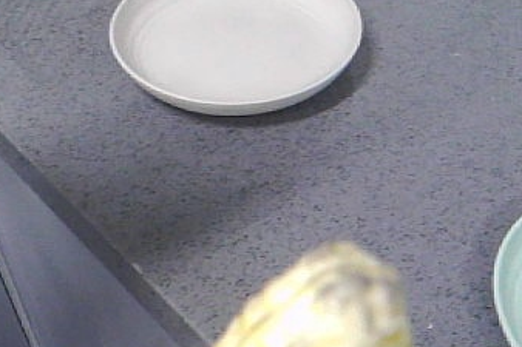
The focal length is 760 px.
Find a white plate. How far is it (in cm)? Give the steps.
Pixel: (221, 36)
Edges: (110, 36), (360, 36)
Size in the image = 360 - 110 = 250 px
Actual size ≈ 19.5 cm
Distance from the camera = focal length * actual size / size in the image = 760 * 19.5 / 250 = 59.3 cm
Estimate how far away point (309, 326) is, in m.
0.08
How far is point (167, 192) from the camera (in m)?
0.53
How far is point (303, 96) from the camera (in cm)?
55.6
